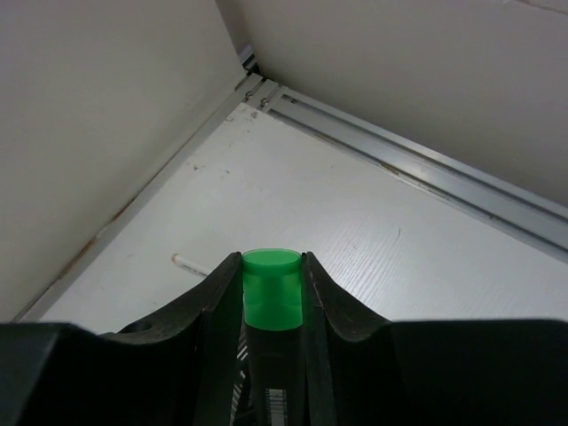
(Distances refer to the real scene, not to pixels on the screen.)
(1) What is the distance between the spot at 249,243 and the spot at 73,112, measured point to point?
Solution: roughly 22.1 centimeters
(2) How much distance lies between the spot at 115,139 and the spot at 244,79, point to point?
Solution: roughly 20.5 centimeters
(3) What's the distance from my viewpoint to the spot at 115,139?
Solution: roughly 39.8 centimeters
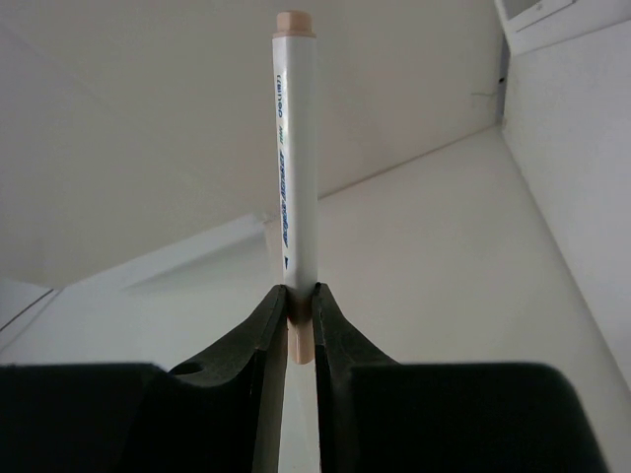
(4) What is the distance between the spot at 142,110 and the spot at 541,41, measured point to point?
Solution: roughly 52.2 centimeters
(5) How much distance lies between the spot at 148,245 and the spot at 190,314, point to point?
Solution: roughly 18.7 centimeters
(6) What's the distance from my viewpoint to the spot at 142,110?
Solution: roughly 54.7 centimeters
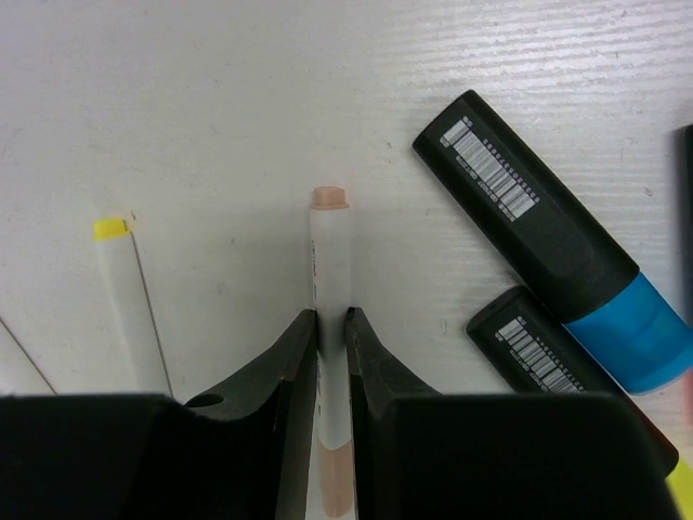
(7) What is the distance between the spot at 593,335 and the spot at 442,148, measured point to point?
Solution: roughly 7.2 centimeters
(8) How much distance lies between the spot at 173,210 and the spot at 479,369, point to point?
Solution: roughly 12.2 centimeters
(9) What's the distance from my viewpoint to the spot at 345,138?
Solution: roughly 13.9 centimeters
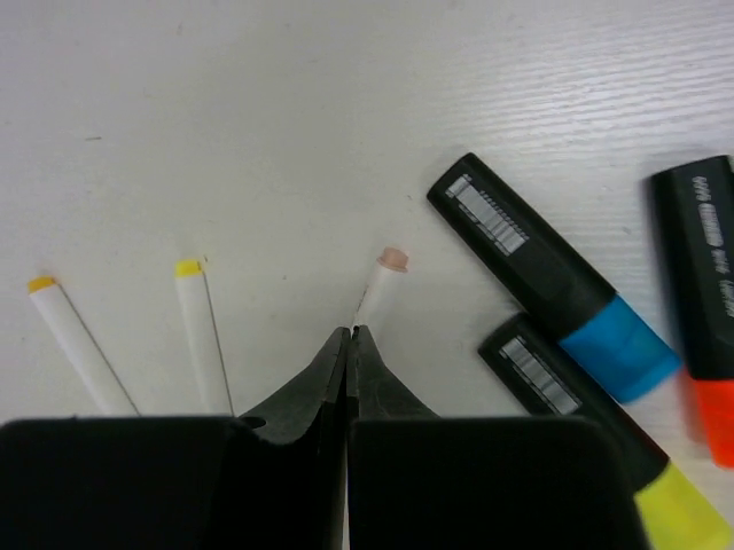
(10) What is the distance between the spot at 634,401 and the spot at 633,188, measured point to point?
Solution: roughly 7.9 centimeters
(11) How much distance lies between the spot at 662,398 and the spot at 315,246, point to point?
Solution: roughly 14.6 centimeters
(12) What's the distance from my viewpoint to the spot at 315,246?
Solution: roughly 19.2 centimeters
